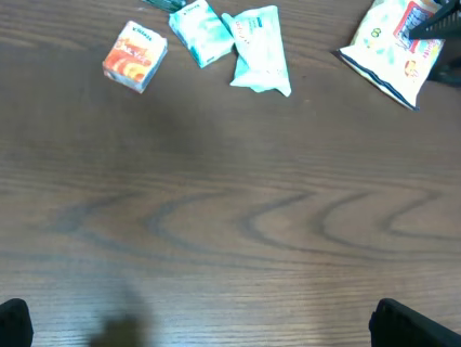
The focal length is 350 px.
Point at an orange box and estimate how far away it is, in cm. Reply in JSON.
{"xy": [137, 52], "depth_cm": 41.8}
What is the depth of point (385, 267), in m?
0.45
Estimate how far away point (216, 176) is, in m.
0.43
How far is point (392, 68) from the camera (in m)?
0.49
